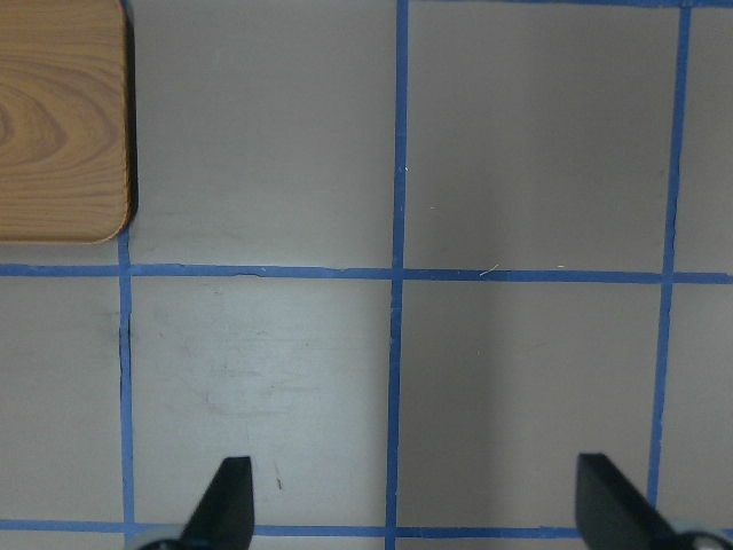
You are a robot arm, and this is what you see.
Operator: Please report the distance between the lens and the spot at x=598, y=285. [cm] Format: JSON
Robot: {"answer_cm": 47.2}
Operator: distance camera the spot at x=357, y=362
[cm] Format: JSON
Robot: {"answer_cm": 47.6}
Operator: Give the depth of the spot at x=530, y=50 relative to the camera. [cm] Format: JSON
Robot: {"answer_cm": 45.5}
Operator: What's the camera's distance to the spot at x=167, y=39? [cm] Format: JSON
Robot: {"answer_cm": 45.2}
